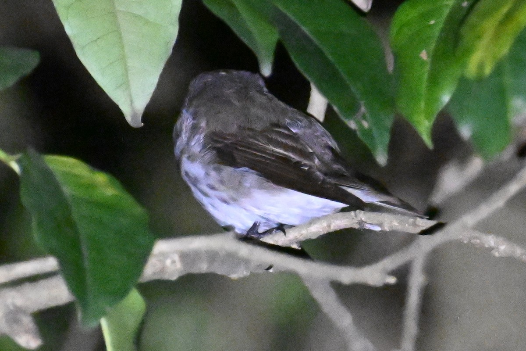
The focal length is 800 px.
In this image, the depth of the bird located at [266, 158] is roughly 306 millimeters.
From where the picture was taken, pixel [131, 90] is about 217 millimeters away.
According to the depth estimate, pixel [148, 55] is 219 millimeters from the camera.
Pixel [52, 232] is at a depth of 208 millimeters.
